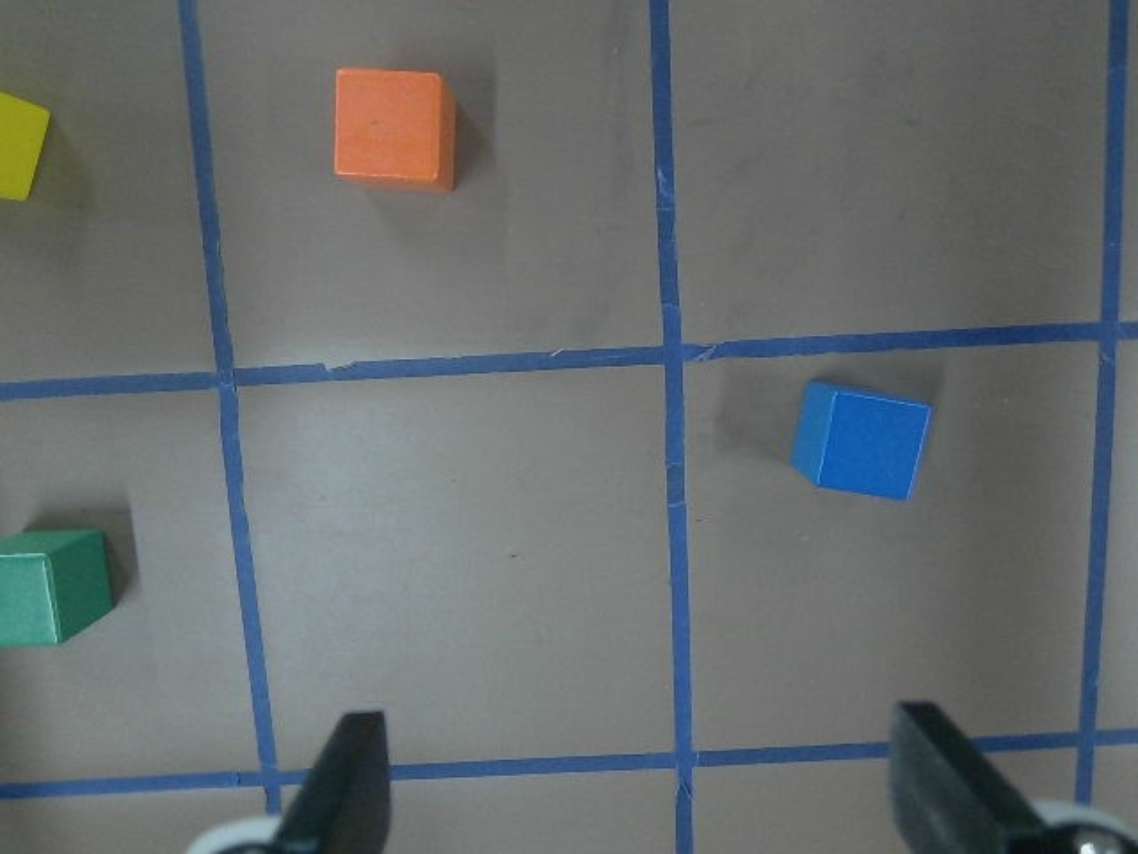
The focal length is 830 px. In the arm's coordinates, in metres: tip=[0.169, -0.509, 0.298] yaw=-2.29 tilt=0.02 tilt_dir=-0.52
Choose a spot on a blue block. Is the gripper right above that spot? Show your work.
Blue block: at (859, 443)
Going straight down, the gripper lands at: (598, 484)
Gap right in the image ≈ 0.126 m
Gap up in the image ≈ 0.026 m
Image right, in the arm's axes = (cos(yaw), sin(yaw)) = (cos(-2.29), sin(-2.29)) = (-0.659, -0.752)
Image up, in the arm's axes = (-sin(yaw), cos(yaw)) = (0.752, -0.659)
Move = gap right × image right + gap up × image up = 0.126 × (-0.659, -0.752) + 0.026 × (0.752, -0.659) = (-0.063, -0.112) m
New position = tip + move = (0.169, -0.509) + (-0.063, -0.112) = (0.106, -0.621) m
Distance to move = √((-0.063)² + (-0.112)²) = 0.129 m
Lined up (within 0.02 m)? 0.129 ≥ 0.02, so no
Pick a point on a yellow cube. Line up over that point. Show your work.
Yellow cube: at (22, 120)
Going straight down, the gripper lands at: (598, 484)
Gap right in the image ≈ -0.282 m
Gap up in the image ≈ 0.193 m
Image right, in the arm's axes = (cos(yaw), sin(yaw)) = (cos(-2.29), sin(-2.29)) = (-0.659, -0.752)
Image up, in the arm's axes = (-sin(yaw), cos(yaw)) = (0.752, -0.659)
Move = gap right × image right + gap up × image up = -0.282 × (-0.659, -0.752) + 0.193 × (0.752, -0.659) = (0.331, 0.085) m
New position = tip + move = (0.169, -0.509) + (0.331, 0.085) = (0.500, -0.424) m
Distance to move = √(0.331² + 0.085²) = 0.342 m
Lined up to begin with (within 0.02 m)? 0.342 ≥ 0.02, so no
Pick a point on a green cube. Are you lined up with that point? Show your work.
Green cube: at (54, 570)
Going straight down, the gripper lands at: (598, 484)
Gap right in the image ≈ -0.279 m
Gap up in the image ≈ -0.033 m
Image right, in the arm's axes = (cos(yaw), sin(yaw)) = (cos(-2.29), sin(-2.29)) = (-0.659, -0.752)
Image up, in the arm's axes = (-sin(yaw), cos(yaw)) = (0.752, -0.659)
Move = gap right × image right + gap up × image up = -0.279 × (-0.659, -0.752) + (-0.033) × (0.752, -0.659) = (0.159, 0.232) m
New position = tip + move = (0.169, -0.509) + (0.159, 0.232) = (0.328, -0.277) m
Distance to move = √(0.159² + 0.232²) = 0.281 m
Lined up (within 0.02 m)? 0.281 ≥ 0.02, so no
